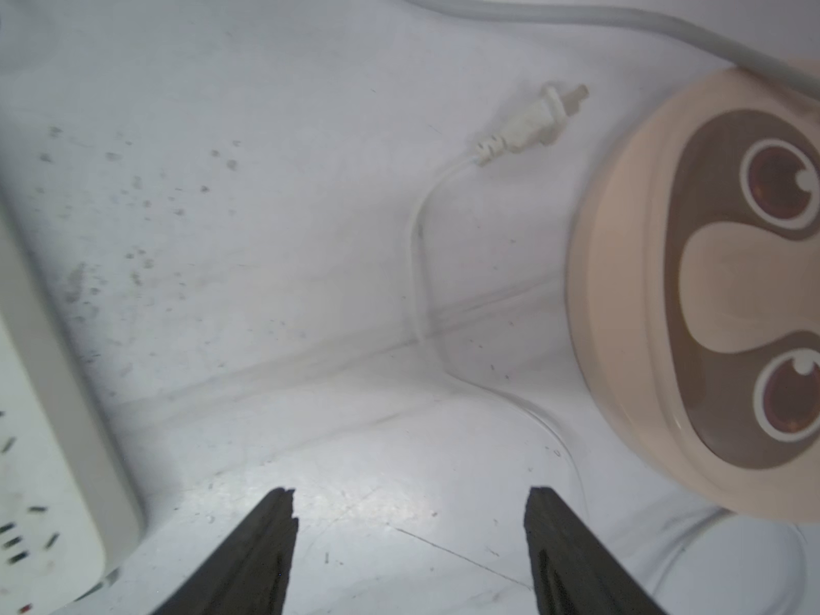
By how much should the gripper move forward to bring its tips level with the power strip at 36,515 in inches? Tell me briefly.

Something like 1.1in.

gripper to the power strip at 36,515: go left or go right? Tell me briefly.

Left, judging by the image.

How much do I need to move up or down, in my own frame, to center the gripper on the power strip at 36,515 in inches? Tell me briefly.

About 1.9in down.

